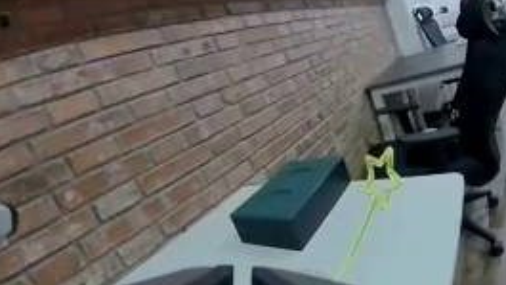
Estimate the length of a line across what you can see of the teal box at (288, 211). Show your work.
Actual size ≈ 25.4 cm
Endpoints: (252, 244), (343, 161)
Size in pixels = sqrt((343 - 252)^2 + (244 - 161)^2) = 123 px
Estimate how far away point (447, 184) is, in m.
0.46
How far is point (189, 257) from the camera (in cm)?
58.2
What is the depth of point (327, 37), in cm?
149.2
